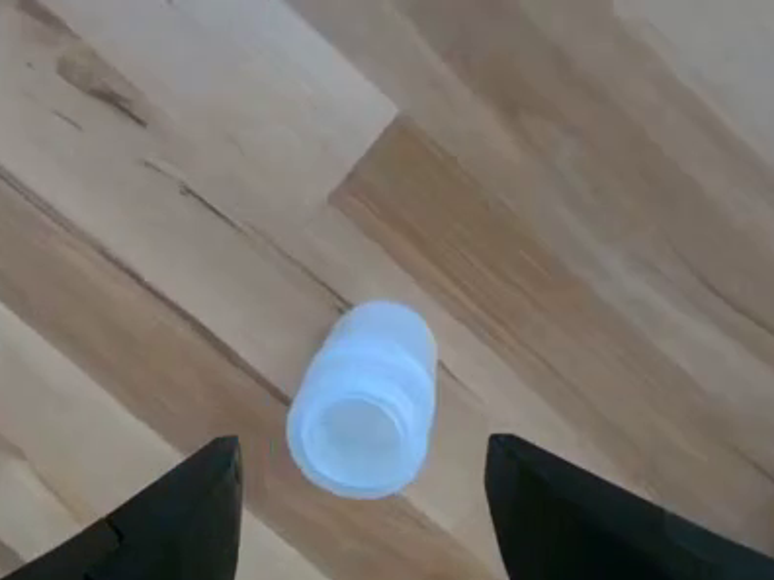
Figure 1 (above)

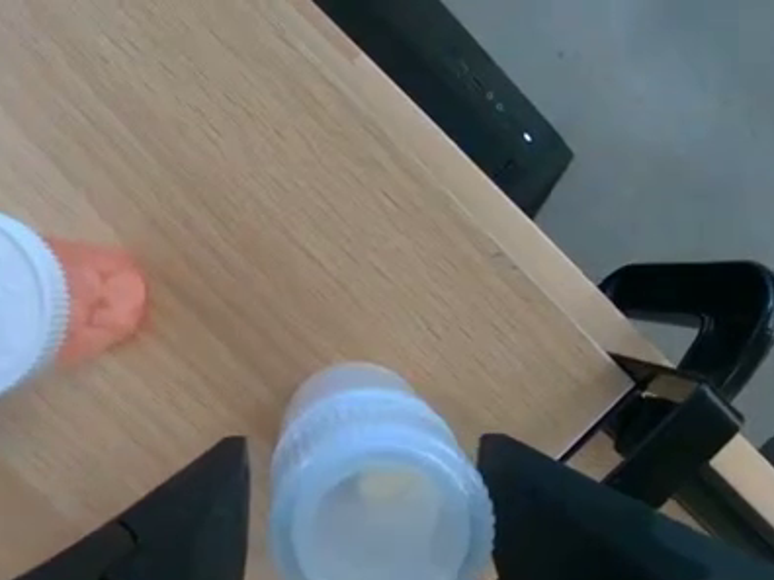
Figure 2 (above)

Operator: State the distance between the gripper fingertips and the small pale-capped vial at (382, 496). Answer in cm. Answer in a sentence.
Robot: The small pale-capped vial at (382, 496) lies roughly 1.9 centimeters from the fingertips.
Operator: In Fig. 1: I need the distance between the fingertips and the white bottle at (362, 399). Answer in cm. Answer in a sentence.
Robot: From the end effector fingertips to the white bottle at (362, 399) it is 2.1 centimeters.
